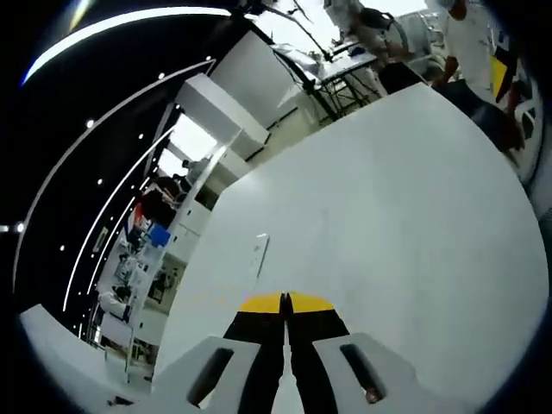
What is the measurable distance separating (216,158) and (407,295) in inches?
147.95

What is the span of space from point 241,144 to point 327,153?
4.162m

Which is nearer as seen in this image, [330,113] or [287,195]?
[287,195]

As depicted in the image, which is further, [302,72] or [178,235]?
[178,235]

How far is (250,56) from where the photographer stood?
333.7 centimetres

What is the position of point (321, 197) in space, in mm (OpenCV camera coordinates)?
(98, -25, 432)

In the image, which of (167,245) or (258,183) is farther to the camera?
(167,245)

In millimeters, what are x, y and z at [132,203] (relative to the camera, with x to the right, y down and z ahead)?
(-5117, -115, 4755)

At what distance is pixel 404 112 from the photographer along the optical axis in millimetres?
370

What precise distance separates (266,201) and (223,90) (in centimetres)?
469.1

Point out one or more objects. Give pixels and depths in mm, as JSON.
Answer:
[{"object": "white table", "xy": [405, 224], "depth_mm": 239}, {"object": "resealable bag", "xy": [259, 255], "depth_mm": 466}]

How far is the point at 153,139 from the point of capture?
14.504 ft

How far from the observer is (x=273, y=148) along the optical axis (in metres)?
3.645

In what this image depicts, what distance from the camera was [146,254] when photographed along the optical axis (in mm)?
1817

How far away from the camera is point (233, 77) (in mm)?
3832

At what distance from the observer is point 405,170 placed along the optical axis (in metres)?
0.290

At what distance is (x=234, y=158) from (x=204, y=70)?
10.385ft

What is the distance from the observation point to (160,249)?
1961 mm
